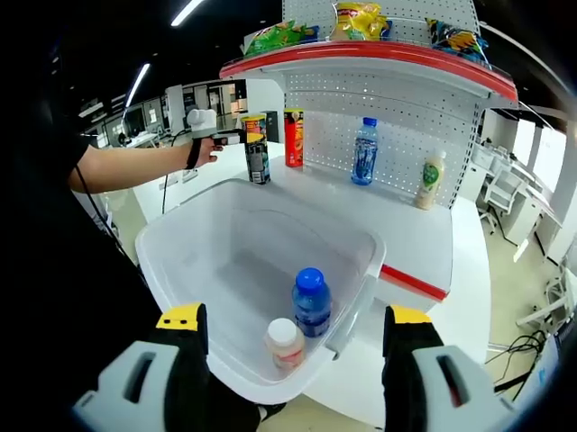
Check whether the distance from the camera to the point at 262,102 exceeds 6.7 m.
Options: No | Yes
No

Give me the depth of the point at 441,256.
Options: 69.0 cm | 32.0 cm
32.0 cm

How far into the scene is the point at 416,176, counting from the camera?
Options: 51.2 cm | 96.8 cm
51.2 cm

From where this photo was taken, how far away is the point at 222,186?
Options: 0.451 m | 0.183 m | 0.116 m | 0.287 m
0.451 m

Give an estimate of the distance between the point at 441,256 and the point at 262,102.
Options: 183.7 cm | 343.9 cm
343.9 cm

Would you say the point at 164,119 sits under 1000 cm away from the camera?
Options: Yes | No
Yes

